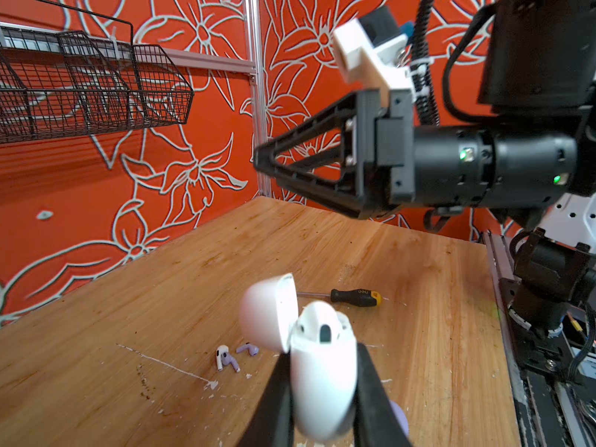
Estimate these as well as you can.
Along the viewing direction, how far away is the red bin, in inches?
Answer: not in the image
